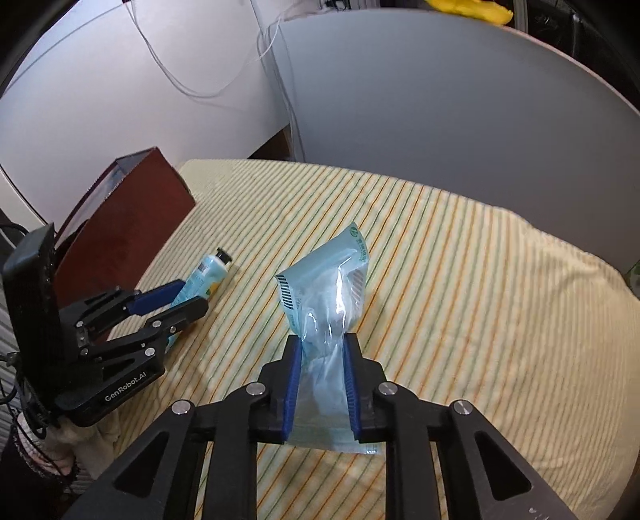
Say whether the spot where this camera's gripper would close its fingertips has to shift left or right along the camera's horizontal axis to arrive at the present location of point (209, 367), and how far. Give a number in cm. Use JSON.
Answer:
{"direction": "left", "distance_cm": 8.6}

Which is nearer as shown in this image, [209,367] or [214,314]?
[209,367]

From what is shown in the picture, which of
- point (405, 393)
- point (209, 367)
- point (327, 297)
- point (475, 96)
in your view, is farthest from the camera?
point (475, 96)

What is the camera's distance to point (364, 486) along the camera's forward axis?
0.347ft

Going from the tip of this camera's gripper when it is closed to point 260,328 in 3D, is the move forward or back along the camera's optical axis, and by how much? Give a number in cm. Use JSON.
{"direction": "forward", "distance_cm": 4.4}

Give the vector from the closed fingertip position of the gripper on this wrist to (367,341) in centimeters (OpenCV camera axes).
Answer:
(2.9, 0.4, 2.5)

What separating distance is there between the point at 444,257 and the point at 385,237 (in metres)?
0.050

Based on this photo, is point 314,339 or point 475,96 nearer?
point 314,339

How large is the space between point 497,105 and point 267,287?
1.724 ft

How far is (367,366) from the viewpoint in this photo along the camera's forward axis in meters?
0.093

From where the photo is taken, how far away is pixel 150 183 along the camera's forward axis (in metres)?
0.214

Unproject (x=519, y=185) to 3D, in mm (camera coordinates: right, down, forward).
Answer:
(456, -214, 401)

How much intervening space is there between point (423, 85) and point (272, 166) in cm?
37.6

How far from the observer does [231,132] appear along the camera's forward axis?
0.468 m

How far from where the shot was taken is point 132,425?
0.146 metres

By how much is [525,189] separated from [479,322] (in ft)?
1.656

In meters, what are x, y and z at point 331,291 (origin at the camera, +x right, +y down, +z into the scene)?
(0.005, 0.007, 0.128)

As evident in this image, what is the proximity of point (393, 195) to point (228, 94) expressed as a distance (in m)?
0.462

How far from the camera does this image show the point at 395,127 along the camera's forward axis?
1.579 feet

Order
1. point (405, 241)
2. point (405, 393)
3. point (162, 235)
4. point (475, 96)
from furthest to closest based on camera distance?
point (475, 96) → point (162, 235) → point (405, 241) → point (405, 393)

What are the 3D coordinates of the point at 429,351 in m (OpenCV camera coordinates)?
(0.069, 0.047, 0.141)

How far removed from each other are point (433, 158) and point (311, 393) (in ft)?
1.903

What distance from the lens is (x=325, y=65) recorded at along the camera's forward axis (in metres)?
0.412

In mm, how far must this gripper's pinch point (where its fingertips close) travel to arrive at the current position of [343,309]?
23

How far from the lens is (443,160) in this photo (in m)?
0.483

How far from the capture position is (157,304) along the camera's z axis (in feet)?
0.584

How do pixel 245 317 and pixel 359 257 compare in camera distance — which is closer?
pixel 359 257
